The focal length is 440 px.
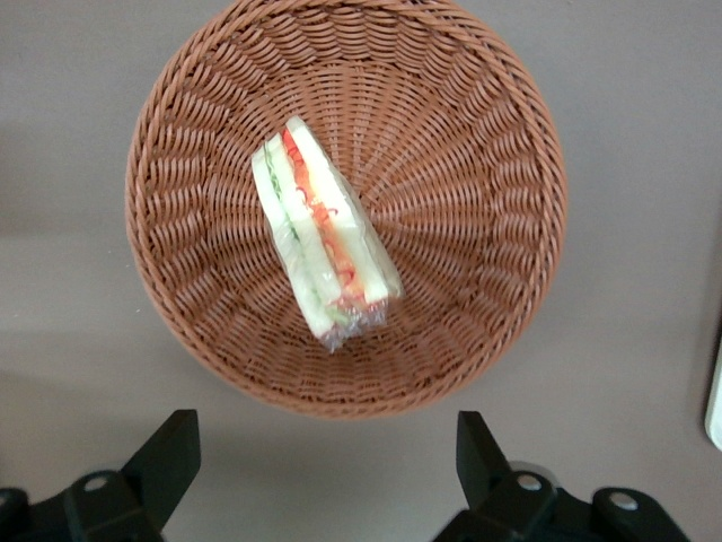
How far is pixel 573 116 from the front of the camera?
0.33 meters

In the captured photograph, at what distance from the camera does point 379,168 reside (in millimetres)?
320

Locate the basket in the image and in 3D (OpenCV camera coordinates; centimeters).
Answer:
(473, 169), at (8.0, -7.8, 32.1)

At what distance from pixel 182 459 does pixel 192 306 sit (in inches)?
7.95

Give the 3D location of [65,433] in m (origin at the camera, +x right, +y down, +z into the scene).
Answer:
(-0.271, 0.142, 0.395)

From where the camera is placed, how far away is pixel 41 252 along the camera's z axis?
0.35 m

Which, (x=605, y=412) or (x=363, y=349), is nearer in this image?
(x=363, y=349)

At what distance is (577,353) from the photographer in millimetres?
375

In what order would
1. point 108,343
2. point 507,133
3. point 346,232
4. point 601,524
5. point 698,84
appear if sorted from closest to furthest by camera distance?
point 601,524, point 346,232, point 507,133, point 698,84, point 108,343

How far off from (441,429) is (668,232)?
9.84 inches

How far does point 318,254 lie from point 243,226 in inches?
4.61

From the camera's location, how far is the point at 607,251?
352mm

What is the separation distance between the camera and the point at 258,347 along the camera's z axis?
341mm

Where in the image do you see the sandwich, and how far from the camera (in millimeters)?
(325, 230), 247 millimeters

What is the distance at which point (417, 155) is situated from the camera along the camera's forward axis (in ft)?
1.04

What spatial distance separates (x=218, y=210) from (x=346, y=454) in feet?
0.80

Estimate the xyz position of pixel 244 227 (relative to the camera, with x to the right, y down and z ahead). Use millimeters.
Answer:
(-91, -38, 334)

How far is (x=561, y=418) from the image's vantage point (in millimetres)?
391

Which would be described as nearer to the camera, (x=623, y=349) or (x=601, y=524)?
(x=601, y=524)
